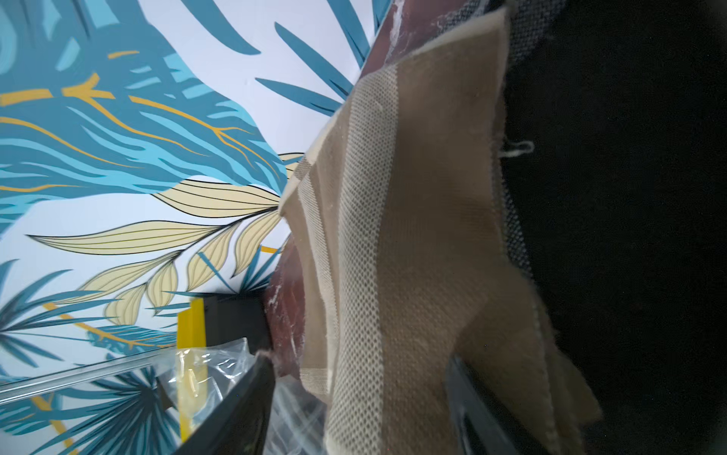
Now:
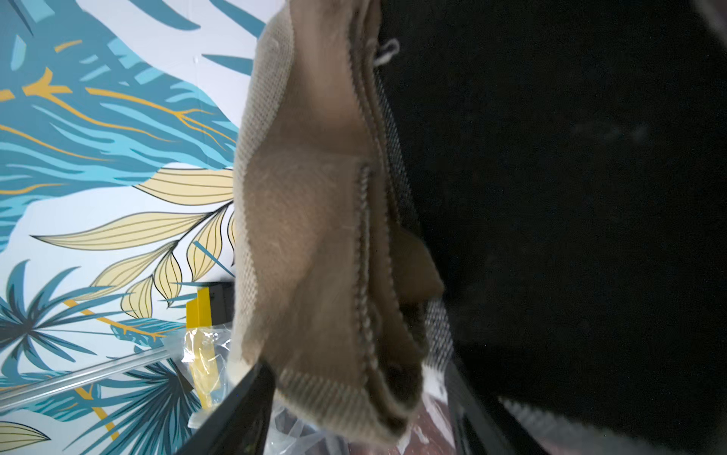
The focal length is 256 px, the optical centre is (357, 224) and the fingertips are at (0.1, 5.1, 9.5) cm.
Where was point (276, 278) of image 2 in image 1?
[414, 375]
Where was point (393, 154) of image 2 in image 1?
[513, 245]
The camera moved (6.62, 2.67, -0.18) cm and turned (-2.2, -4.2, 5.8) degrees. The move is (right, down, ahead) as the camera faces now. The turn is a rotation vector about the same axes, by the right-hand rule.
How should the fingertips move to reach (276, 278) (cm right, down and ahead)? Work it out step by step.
In image 1: (414, 375)
Lens distortion: small
Corrected for the turn = (414, 375) rotated by (2.2, 4.2, -5.8) degrees = (447, 358)
Parallax in x = 447 - 276 = 171 px
Pixels from centre = 447 - 357 = 90 px
Depth = (focal length × move right - pixels from centre × move ahead) / parallax = (256 × 6.62 - 90 × (-0.18)) / 171 = (1694.72 - (-16.2)) / 171 = 1710.92 / 171 = 10.0 cm
Right of the camera = (x - centre x) × depth / focal length = (276 - 357) × 10.0 / 256 = -3.2 cm
Down from the camera = (y - centre y) × depth / focal length = (278 - 224) × 10.0 / 256 = 2.1 cm
Offset = (right, down, depth) - fingertips = (-3.2, 2.1, 10.0) - (0.1, 5.1, 9.5) = (-3.3, -3.0, 0.5) cm
Would closing now pinch that exact spot? no
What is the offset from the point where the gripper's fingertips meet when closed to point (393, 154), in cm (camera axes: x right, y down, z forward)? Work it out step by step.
In image 1: (513, 245)
Lens distortion: small
Corrected for the turn = (513, 245) rotated by (2.2, 4.2, -5.8) degrees = (541, 218)
Parallax in x = 541 - 393 = 148 px
Pixels from centre = 541 - 357 = 184 px
Depth = (focal length × move right - pixels from centre × move ahead) / parallax = (256 × 6.62 - 184 × (-0.18)) / 148 = (1694.72 - (-33.12)) / 148 = 1727.84 / 148 = 11.7 cm
Right of the camera ≈ 1.7 cm
Down from the camera ≈ -2.9 cm
Offset = (right, down, depth) - fingertips = (1.7, -2.9, 11.7) - (0.1, 5.1, 9.5) = (1.6, -8.0, 2.2) cm
Would closing now pinch that exact spot? no
